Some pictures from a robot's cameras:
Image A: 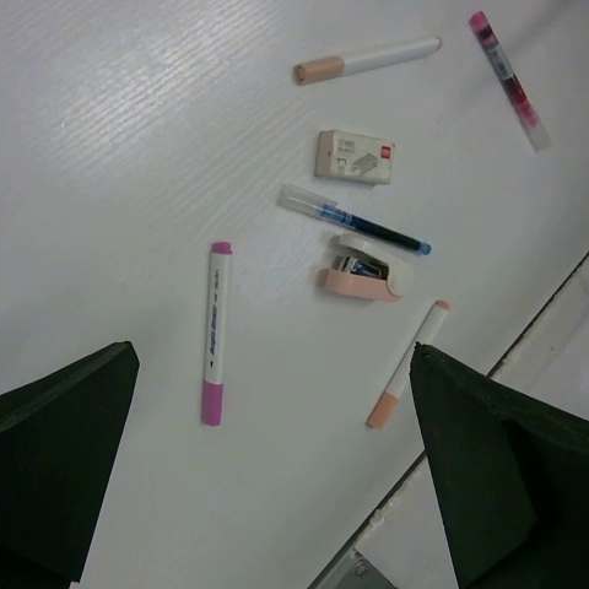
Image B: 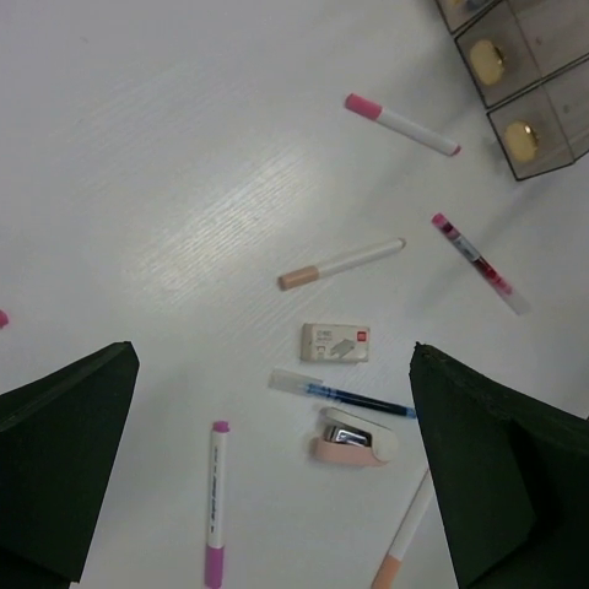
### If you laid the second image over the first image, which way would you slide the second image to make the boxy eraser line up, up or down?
up

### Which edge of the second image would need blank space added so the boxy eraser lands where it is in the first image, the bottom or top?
bottom

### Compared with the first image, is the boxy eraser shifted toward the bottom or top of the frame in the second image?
bottom

